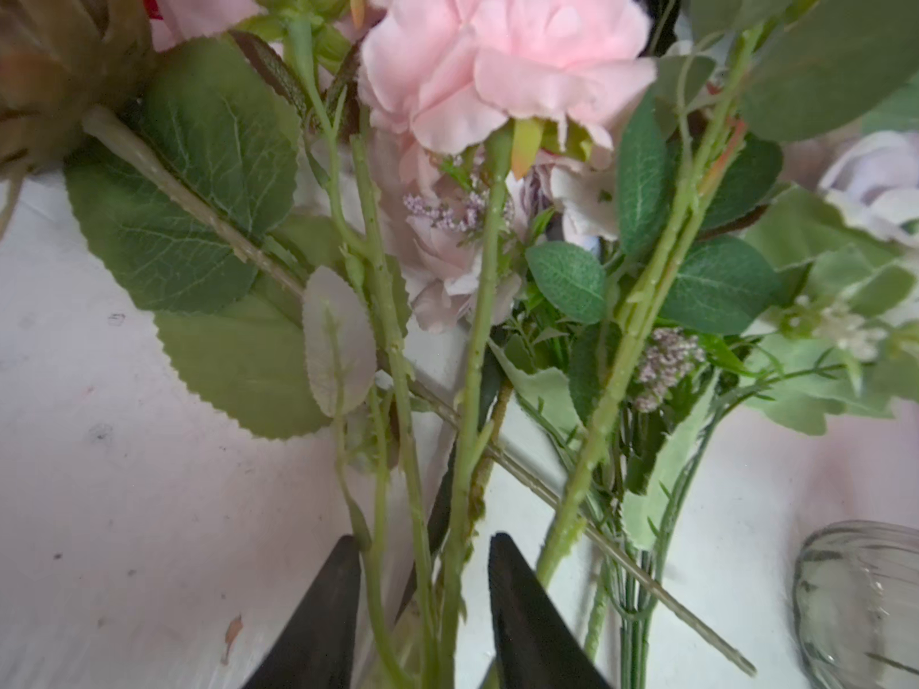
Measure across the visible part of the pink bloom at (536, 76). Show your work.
True span: about 7.9 cm
Opposite edges: (361, 76), (655, 76)
Span in pixels = 655 - 361 = 294 px
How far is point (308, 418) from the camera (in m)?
0.127
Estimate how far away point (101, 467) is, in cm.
10.4
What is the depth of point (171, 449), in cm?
11.2
